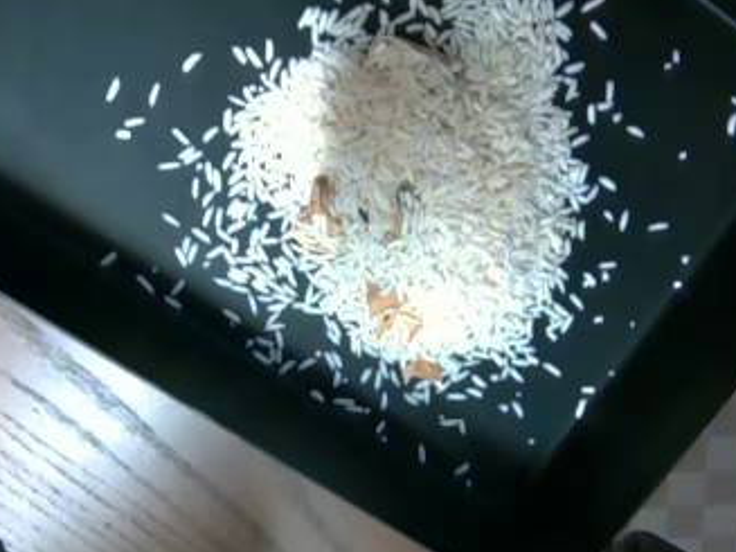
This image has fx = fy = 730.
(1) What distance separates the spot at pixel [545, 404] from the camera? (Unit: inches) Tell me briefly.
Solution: The spot at pixel [545, 404] appears at a camera distance of 9.7 in.
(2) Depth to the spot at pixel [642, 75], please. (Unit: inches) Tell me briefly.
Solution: The camera sees the spot at pixel [642, 75] at a depth of 9.0 in.
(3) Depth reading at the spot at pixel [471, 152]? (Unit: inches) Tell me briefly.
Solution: Seen from the camera, the spot at pixel [471, 152] lies at a depth of 8.9 in.
